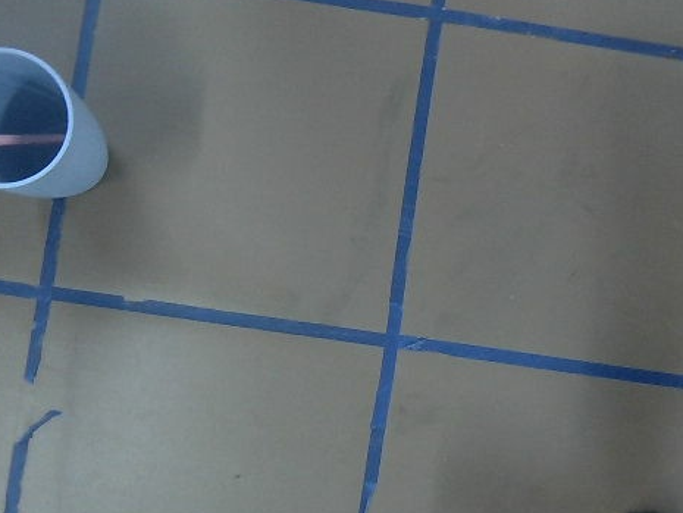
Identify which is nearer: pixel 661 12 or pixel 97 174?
pixel 97 174

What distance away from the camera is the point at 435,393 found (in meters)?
0.477

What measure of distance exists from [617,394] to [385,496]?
18.1cm

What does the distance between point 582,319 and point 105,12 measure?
1.327 feet

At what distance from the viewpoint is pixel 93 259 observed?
483mm

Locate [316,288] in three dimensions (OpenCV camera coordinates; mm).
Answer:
(-18, 23, 482)

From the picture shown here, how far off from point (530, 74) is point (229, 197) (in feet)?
0.767

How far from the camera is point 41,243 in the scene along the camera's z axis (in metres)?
0.484

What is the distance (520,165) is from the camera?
48.7cm

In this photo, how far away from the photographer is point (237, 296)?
1.579 feet

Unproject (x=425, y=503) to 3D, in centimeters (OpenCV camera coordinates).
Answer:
(5.9, 17.5, 47.3)

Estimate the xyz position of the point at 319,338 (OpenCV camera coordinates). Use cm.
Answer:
(-1.6, 5.8, 47.9)

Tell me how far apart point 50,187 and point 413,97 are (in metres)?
0.248

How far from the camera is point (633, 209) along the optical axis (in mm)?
485

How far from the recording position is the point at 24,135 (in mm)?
429

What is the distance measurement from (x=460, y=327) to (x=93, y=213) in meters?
0.271

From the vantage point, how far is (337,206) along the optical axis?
485mm

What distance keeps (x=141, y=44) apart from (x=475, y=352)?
1.056ft

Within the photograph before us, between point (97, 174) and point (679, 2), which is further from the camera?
point (679, 2)

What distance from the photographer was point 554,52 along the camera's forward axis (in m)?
0.491
